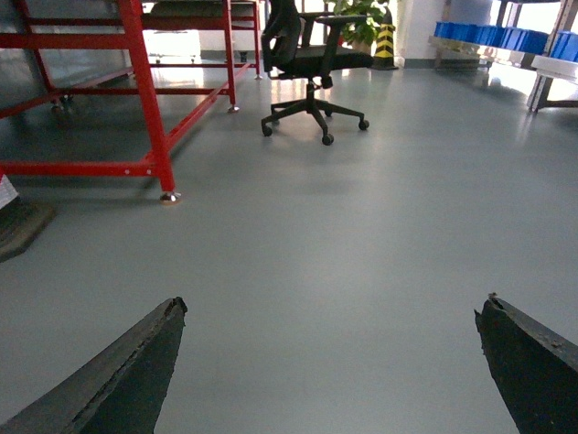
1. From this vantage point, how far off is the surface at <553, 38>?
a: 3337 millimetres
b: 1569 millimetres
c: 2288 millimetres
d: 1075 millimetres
c
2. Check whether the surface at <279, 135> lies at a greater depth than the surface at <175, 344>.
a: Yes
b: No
a
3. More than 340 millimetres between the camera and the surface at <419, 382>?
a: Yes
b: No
a
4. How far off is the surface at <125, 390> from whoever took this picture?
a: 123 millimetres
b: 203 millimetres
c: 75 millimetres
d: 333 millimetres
c
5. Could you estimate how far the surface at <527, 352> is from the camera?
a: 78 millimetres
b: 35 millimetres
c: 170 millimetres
a
